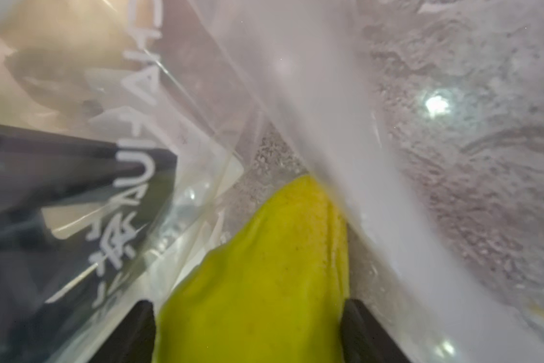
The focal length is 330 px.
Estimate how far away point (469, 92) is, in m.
0.090
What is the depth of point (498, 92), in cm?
8.6
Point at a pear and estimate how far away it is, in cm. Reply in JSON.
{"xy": [257, 302], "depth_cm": 9.1}
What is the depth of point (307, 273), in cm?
9.6
